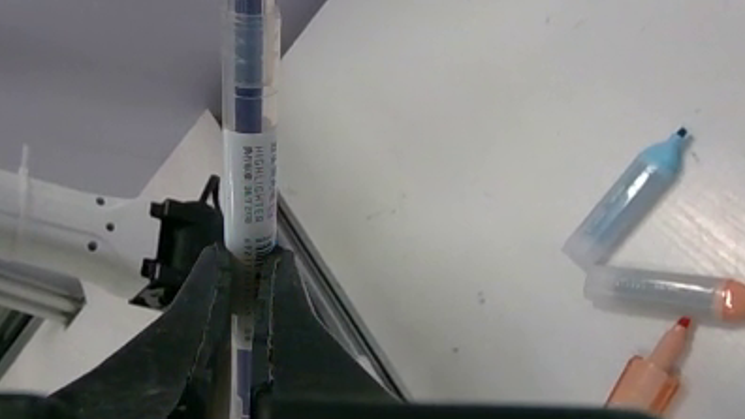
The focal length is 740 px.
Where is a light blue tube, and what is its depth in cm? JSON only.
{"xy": [631, 196], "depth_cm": 44.9}
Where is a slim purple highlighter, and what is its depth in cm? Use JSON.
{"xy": [251, 102], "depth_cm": 13.0}
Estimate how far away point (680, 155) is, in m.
0.444
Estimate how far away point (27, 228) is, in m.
0.498
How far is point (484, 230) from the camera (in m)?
0.527
